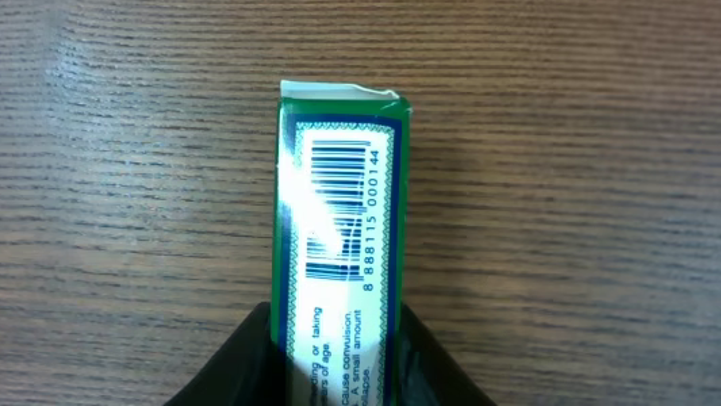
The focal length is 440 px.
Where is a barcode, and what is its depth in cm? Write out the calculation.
Pixel: (338, 156)
Edges: (332, 280), (340, 140)
Size in the image = √((340 − 332)² + (280 − 140)²) = 140 px
True size ≈ 2.4 cm
Depth = focal length × true size / size in the image = 440 × 2.4 / 140 = 7.5 cm
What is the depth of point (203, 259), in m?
0.112
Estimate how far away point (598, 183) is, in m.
0.108
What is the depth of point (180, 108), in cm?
11.7
